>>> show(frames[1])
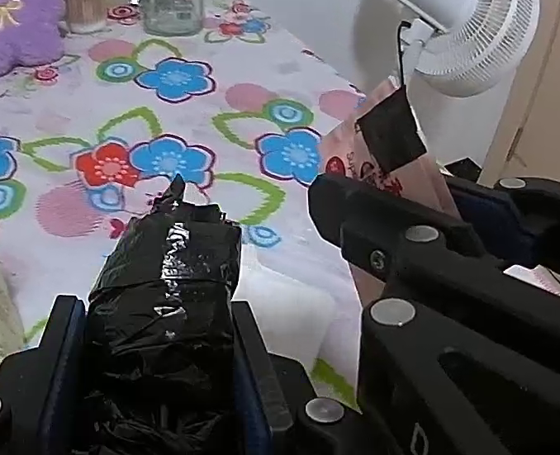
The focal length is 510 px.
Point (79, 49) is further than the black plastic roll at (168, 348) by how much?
~45.3 centimetres

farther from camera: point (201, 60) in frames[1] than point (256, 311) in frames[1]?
yep

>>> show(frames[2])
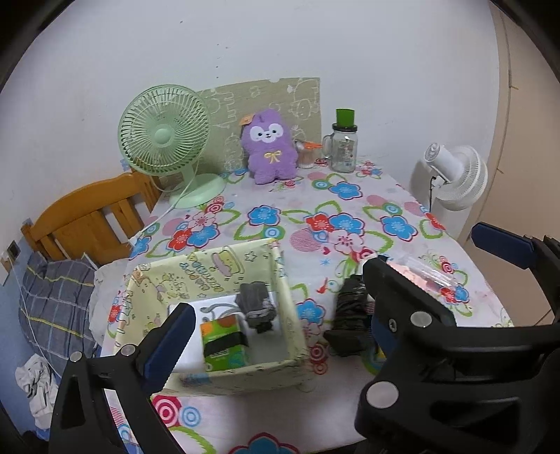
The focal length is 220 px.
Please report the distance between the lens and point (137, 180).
~57.0 centimetres

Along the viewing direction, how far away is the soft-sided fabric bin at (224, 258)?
~25.9 centimetres

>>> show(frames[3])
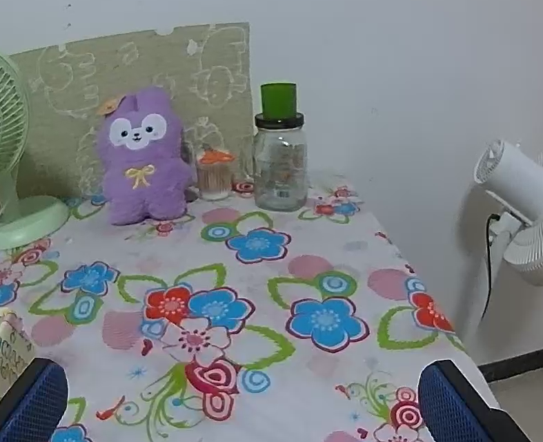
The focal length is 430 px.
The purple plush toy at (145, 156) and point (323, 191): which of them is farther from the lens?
point (323, 191)

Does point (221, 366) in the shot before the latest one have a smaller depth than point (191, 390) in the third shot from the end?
nope

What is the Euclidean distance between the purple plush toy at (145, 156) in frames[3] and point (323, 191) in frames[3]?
~29.9 centimetres

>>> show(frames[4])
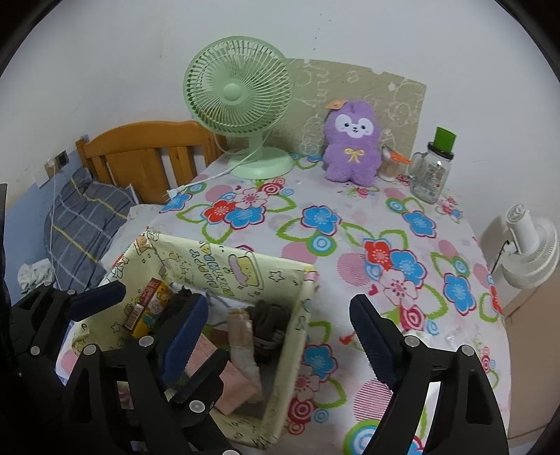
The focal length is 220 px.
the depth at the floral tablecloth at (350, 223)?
~37.8 centimetres

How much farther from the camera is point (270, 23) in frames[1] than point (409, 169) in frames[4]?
16.7 centimetres

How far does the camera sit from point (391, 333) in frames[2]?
~6.8 centimetres

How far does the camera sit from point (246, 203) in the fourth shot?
~42.2 centimetres

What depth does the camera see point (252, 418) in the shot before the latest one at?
~30.8 centimetres

